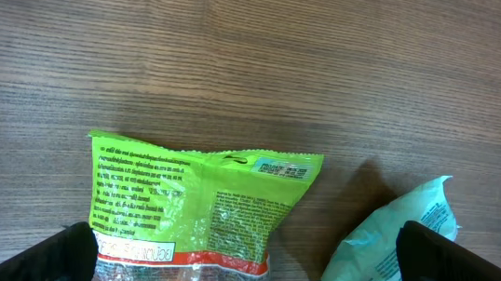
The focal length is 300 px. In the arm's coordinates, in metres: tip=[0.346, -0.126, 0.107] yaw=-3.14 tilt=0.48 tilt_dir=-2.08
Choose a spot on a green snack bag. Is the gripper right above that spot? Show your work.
Green snack bag: pixel (190, 207)
Spot straight below the gripper: (209, 181)
Offset right in the picture ≈ -0.011 m
Offset up in the picture ≈ -0.015 m
Picture right, in the arm's axes = (cos(yaw), sin(yaw)) = (cos(-3.14), sin(-3.14)) = (-1.000, -0.002)
Picture up, in the arm's axes = (-sin(yaw), cos(yaw)) = (0.002, -1.000)
Move = offset right × picture right + offset up × picture up = -0.011 × (-1.000, -0.002) + (-0.015) × (0.002, -1.000) = (0.011, 0.015) m
Goal = tip + move = (0.346, -0.126) + (0.011, 0.015) = (0.357, -0.111) m
Length of the move = √(0.011² + 0.015²) = 0.019 m
Lined up (within 0.02 m)? 0.019 < 0.02, so yes
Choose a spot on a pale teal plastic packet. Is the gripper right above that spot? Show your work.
Pale teal plastic packet: pixel (362, 274)
Spot straight below the gripper: (209, 181)
Offset right in the picture ≈ 0.109 m
Offset up in the picture ≈ -0.071 m
Picture right, in the arm's axes = (cos(yaw), sin(yaw)) = (cos(-3.14), sin(-3.14)) = (-1.000, -0.002)
Picture up, in the arm's axes = (-sin(yaw), cos(yaw)) = (0.002, -1.000)
Move = offset right × picture right + offset up × picture up = 0.109 × (-1.000, -0.002) + (-0.071) × (0.002, -1.000) = (-0.109, 0.071) m
Goal = tip + move = (0.346, -0.126) + (-0.109, 0.071) = (0.237, -0.055) m
Length of the move = √((-0.109)² + 0.071²) = 0.130 m
Lined up (within 0.02 m)? 0.130 ≥ 0.02, so no
